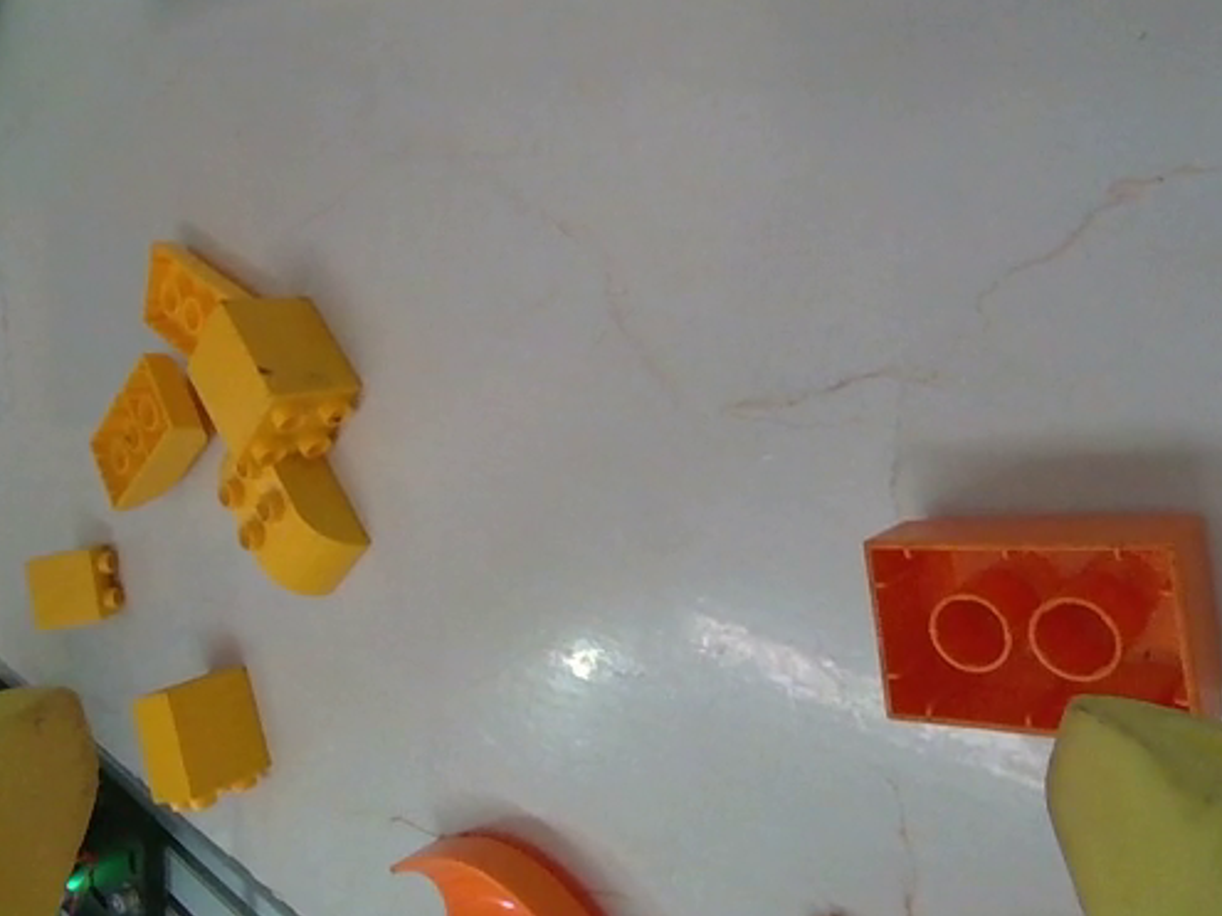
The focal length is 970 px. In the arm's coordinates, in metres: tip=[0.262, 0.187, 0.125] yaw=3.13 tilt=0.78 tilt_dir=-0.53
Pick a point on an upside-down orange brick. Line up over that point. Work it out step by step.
Upside-down orange brick: pixel (1045, 618)
Going straight down, the gripper lands at: (928, 548)
Error right in the picture: about 0.019 m
Error up in the picture: about -0.008 m
Picture right, in the arm's axes = (cos(yaw), sin(yaw)) = (cos(3.13), sin(3.13)) = (-1.000, 0.012)
Picture up, in the arm's axes = (-sin(yaw), cos(yaw)) = (-0.012, -1.000)
Move = error right * picture right + error up * picture up = 0.019 * (-1.000, 0.012) + (-0.008) * (-0.012, -1.000) = (-0.019, 0.008) m
Target = tip + move = (0.262, 0.187) + (-0.019, 0.008) = (0.243, 0.195) m
Length of the move = sqrt((-0.019)^2 + 0.008^2) = 0.021 m
Lined up to begin with (within 0.02 m)? 0.021 >= 0.02, so no
